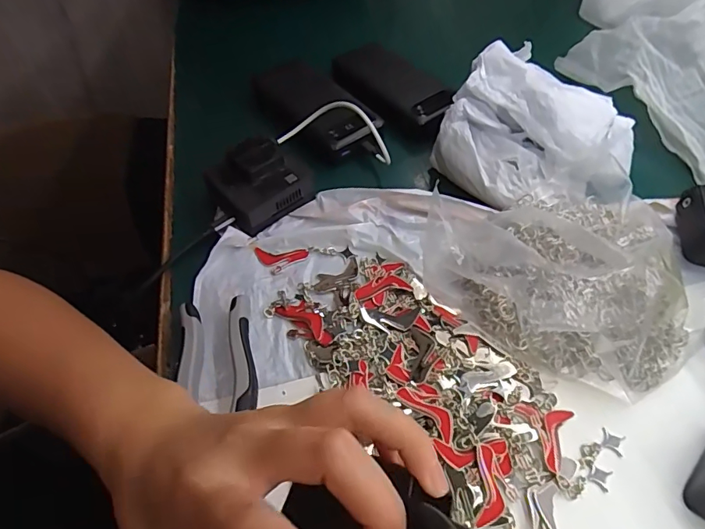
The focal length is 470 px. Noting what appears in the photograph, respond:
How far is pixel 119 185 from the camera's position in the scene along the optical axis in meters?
0.923

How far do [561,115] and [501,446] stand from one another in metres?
0.269

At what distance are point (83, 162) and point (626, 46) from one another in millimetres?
889

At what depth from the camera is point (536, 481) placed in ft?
0.966

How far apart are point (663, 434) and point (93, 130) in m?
0.933

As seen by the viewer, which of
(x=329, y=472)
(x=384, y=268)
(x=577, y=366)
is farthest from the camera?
(x=384, y=268)

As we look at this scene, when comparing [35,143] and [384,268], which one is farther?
[35,143]

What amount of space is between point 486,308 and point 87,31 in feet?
3.369

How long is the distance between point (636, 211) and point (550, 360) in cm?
18.3

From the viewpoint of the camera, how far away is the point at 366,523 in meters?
0.152

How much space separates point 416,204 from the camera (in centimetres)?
42.6

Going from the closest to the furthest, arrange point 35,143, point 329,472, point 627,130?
point 329,472
point 627,130
point 35,143

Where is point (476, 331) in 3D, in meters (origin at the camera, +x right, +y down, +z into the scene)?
(0.095, 0.051, 0.359)

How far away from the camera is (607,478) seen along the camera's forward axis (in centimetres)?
29.9

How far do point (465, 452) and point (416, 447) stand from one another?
5.57 inches

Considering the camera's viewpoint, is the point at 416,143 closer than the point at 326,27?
Yes

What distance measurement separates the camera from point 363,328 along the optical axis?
1.180 ft

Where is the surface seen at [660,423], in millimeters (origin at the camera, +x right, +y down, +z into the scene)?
(206, 106, 316)

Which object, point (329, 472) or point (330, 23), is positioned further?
point (330, 23)

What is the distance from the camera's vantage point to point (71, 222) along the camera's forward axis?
3.097ft

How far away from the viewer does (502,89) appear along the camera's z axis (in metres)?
0.416

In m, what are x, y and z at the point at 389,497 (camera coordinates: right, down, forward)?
(0.012, 0.076, 0.155)

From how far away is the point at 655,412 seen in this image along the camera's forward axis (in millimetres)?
319
